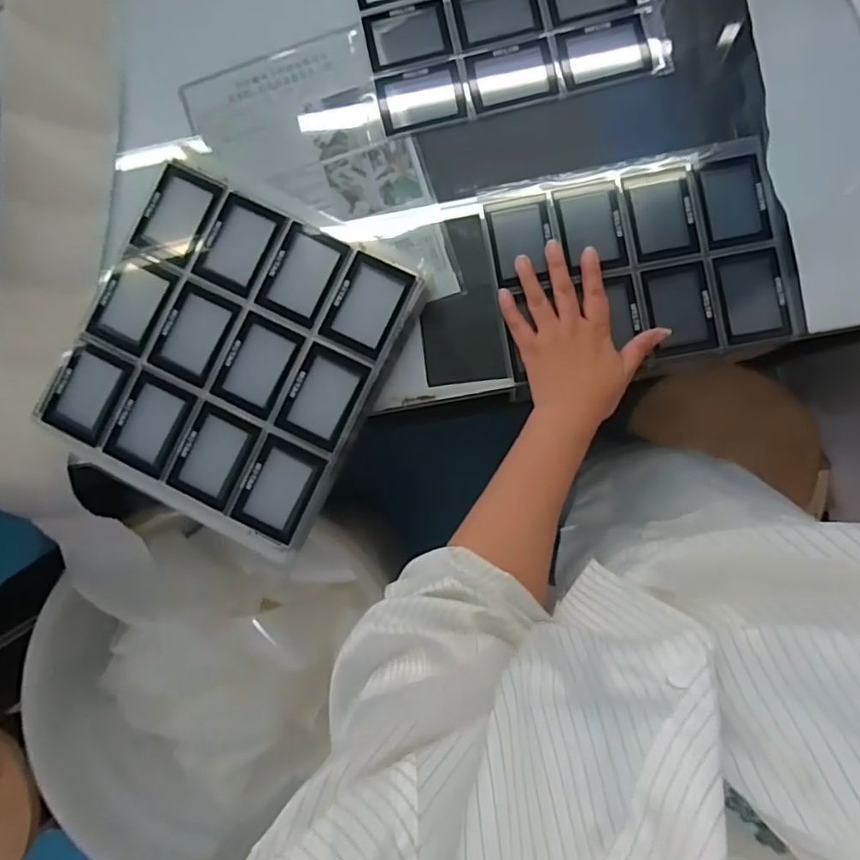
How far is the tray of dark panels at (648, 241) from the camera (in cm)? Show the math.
Opposite edges: (497, 283), (787, 224)
Real size ≈ 28.6 cm
Apparent size = √((787 − 497)² + (283 − 224)²) = 296 px
Focal length ≈ 580 px
Distance = focal length × real size ÷ apparent size = 580 × 28.6 ÷ 296 = 56.0 cm
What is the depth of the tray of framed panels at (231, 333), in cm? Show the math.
Opposite edges: (303, 219), (161, 502)
Real size ≈ 29.6 cm
Apparent size = √((303 − 161)² + (502 − 219)²) = 317 px
Distance = focal length × real size ÷ apparent size = 580 × 29.6 ÷ 317 = 54.2 cm
